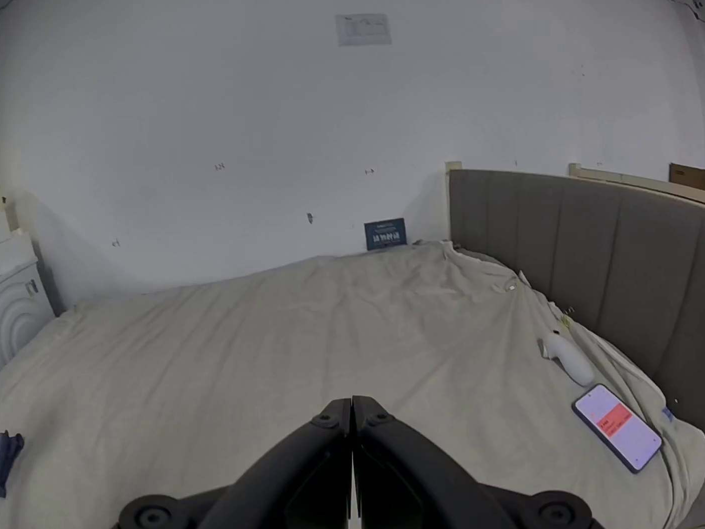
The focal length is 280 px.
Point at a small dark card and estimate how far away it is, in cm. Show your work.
Pixel: (385, 232)
Endpoints: (365, 236), (405, 231)
Size in the image = √((405 − 365)² + (236 − 231)²) = 40 px
True size ≈ 17.6 cm
Depth = focal length × true size ÷ size in the image = 280 × 17.6 ÷ 40 = 123.2 cm
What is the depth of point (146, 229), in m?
1.053
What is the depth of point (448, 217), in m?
1.219
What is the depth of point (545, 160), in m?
1.180
